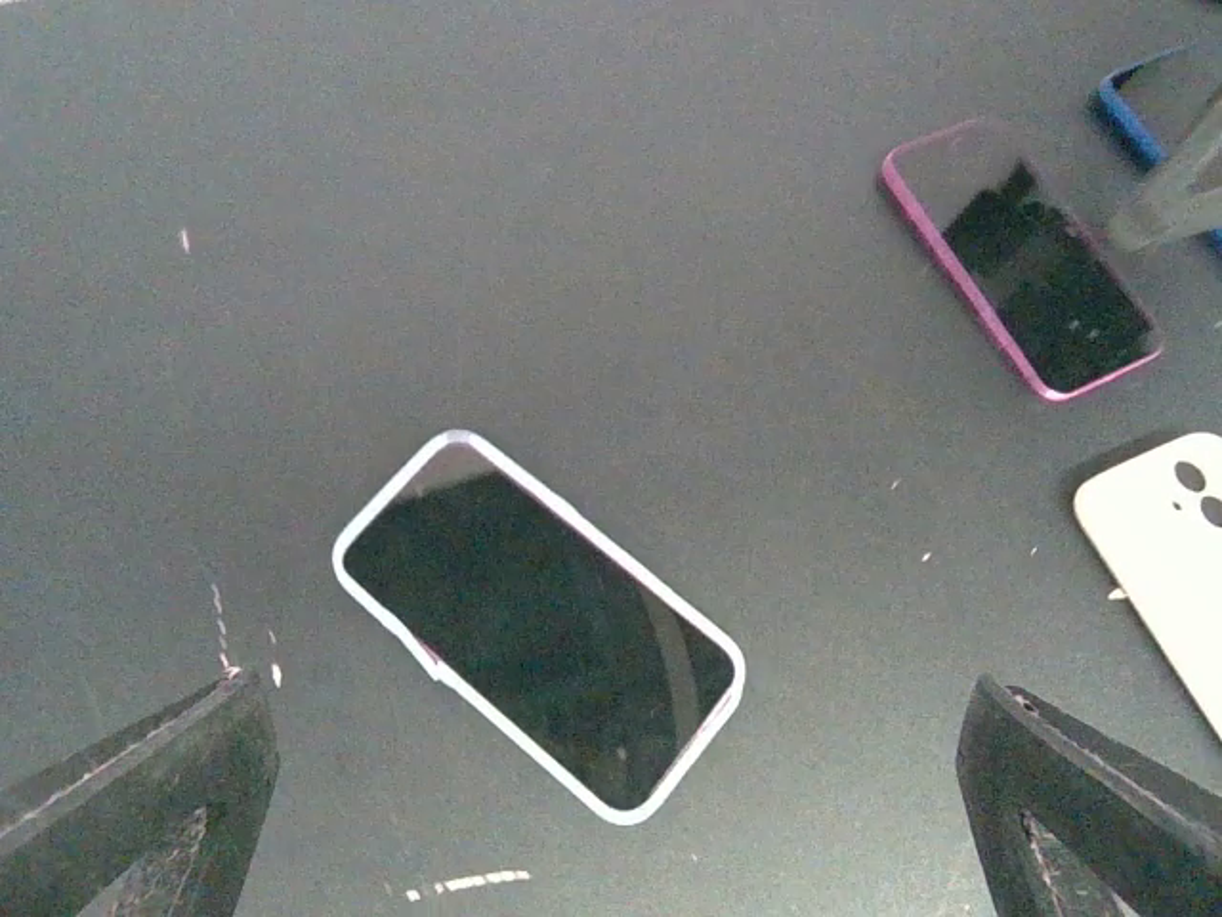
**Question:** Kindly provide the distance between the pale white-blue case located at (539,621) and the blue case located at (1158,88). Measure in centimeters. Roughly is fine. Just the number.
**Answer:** 44

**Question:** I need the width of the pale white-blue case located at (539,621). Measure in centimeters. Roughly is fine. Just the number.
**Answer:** 8

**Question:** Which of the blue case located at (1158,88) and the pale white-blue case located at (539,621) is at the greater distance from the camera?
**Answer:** blue case

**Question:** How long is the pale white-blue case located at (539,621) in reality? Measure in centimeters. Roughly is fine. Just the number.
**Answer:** 16

